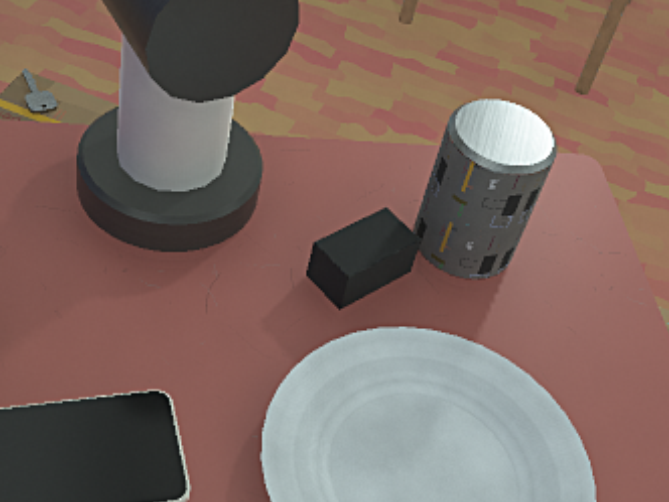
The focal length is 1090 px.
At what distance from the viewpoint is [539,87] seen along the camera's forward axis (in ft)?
6.999

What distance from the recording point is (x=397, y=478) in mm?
649

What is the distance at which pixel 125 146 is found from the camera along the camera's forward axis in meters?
0.723

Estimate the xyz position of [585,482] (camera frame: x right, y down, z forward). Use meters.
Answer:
(0.148, 0.136, 0.655)

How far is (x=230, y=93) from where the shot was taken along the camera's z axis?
666 millimetres

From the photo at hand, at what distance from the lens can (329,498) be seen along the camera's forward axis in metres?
0.628

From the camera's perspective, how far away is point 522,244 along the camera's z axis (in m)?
0.810

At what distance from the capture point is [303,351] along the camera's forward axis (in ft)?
2.314

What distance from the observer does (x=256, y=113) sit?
193.1 cm

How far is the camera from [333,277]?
0.724 metres
